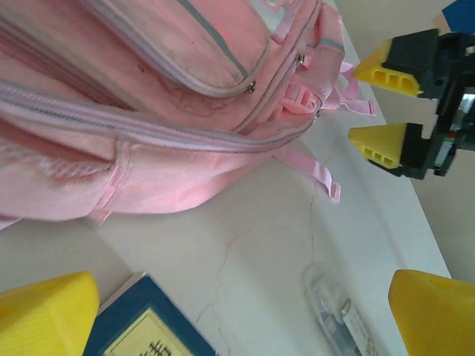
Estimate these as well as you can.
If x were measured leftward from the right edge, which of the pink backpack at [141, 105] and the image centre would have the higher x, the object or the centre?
the object

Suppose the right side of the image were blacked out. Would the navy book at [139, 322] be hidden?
no

